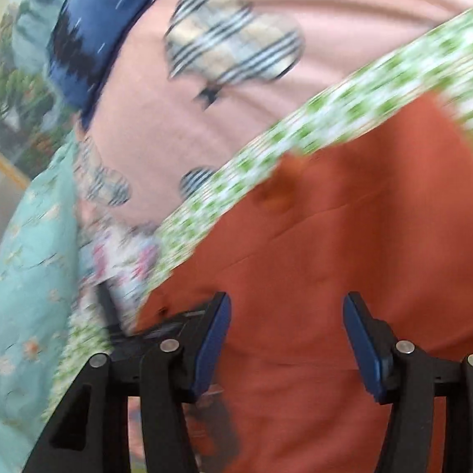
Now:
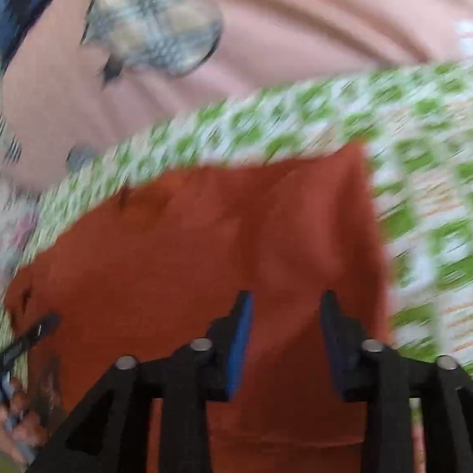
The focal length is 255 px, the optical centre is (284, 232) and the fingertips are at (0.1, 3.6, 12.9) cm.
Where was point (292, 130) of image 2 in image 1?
[392, 94]
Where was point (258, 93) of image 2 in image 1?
[352, 74]
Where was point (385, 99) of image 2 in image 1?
[447, 50]
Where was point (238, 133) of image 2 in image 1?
[347, 109]
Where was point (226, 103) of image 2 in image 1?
[328, 90]
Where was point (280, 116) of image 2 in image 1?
[378, 85]
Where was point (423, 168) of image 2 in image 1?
out of view
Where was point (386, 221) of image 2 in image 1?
out of view
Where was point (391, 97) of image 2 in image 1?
[450, 48]
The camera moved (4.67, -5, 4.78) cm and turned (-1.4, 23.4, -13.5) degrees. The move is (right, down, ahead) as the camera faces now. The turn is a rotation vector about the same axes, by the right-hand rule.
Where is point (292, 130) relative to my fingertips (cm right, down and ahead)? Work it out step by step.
Same point in image 1: (392, 94)
Lens distortion: too large to triangulate
Depth ≈ 25.3 cm
Right of the camera ≈ 0.8 cm
Down from the camera ≈ -10.6 cm
Offset = (right, down, depth) - fingertips = (0.8, -10.6, 25.3) - (0.1, 3.6, 12.9) = (0.7, -14.2, 12.4) cm
Between the fingers? no
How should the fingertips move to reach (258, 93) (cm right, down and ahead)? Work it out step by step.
Same point in image 1: (352, 74)
Lens distortion: too large to triangulate
Depth ≈ 26.6 cm
Right of the camera ≈ -3.1 cm
Down from the camera ≈ -16.2 cm
Offset = (right, down, depth) - fingertips = (-3.1, -16.2, 26.6) - (0.1, 3.6, 12.9) = (-3.2, -19.8, 13.7) cm
Between the fingers? no
